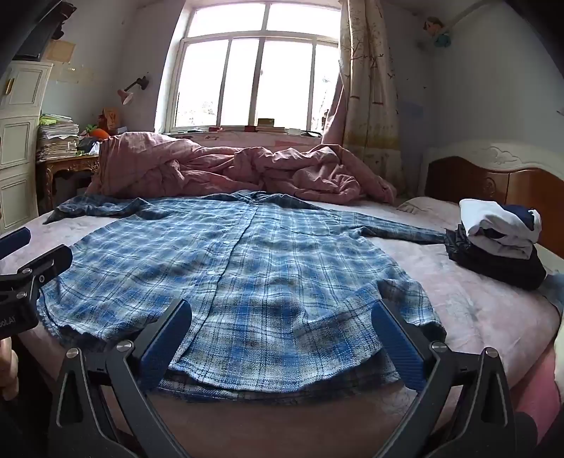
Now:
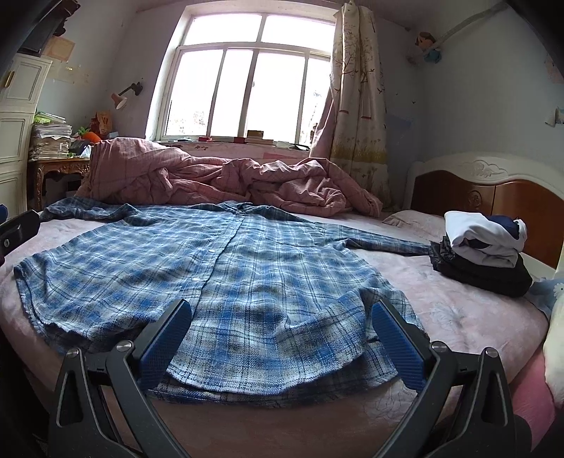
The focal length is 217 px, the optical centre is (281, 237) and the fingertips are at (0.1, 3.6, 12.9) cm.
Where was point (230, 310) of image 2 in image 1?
[246, 305]
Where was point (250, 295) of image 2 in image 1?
[267, 288]
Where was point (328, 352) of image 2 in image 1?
[346, 347]
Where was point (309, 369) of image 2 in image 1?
[327, 365]
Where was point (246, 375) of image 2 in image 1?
[264, 372]
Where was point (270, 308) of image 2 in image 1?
[288, 302]
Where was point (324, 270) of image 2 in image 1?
[340, 260]
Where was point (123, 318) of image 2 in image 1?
[138, 317]
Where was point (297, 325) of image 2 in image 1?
[315, 319]
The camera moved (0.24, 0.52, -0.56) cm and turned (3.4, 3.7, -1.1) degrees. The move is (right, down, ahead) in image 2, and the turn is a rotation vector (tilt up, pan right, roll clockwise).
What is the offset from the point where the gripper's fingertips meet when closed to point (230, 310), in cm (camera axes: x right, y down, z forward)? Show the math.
Match in image 1: (246, 305)
Lens distortion: too large to triangulate
Depth ≈ 20.8 cm
Right of the camera ≈ -5.2 cm
Down from the camera ≈ 7.5 cm
Offset = (right, down, depth) − fingertips = (-5.2, 7.5, 20.8) − (0.1, 3.6, 12.9) = (-5.3, 3.9, 7.9) cm
Between the fingers? no
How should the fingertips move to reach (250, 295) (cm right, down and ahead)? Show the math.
Match in image 1: (267, 288)
Lens distortion: small
With the camera's turn undone = (267, 288) rotated by (-3.4, -3.7, 1.1) degrees = (251, 302)
Disparity in y = 302 − 295 = 7 px, too small to triangulate
Depth ≈ 24.8 cm
Right of the camera ≈ -3.6 cm
Down from the camera ≈ 6.9 cm
Offset = (right, down, depth) − fingertips = (-3.6, 6.9, 24.8) − (0.1, 3.6, 12.9) = (-3.7, 3.3, 11.9) cm
Between the fingers? no
